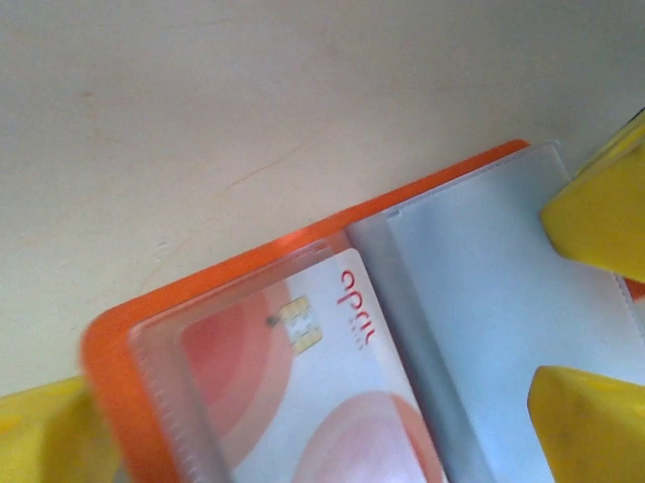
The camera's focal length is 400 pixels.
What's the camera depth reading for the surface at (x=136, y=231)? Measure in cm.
10.8 cm
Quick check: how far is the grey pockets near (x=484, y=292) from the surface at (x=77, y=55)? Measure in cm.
13.3 cm
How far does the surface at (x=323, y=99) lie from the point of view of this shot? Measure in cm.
12.1 cm
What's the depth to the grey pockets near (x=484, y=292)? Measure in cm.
11.8 cm
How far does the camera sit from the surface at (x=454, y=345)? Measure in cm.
11.5 cm
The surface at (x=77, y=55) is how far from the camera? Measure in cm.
10.7 cm
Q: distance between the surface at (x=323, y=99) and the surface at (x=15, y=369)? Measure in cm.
11.2 cm
